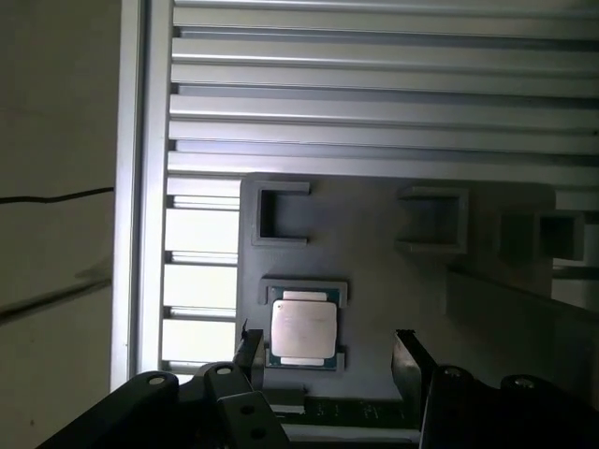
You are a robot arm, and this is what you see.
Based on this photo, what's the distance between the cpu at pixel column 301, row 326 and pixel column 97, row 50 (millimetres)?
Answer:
1185
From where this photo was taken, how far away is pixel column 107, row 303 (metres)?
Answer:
1.090
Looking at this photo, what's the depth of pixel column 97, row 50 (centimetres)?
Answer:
107.7
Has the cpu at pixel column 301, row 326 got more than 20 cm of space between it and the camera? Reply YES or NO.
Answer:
YES
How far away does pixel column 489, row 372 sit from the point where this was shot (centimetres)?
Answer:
25.5
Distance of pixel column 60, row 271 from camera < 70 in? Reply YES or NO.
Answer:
YES
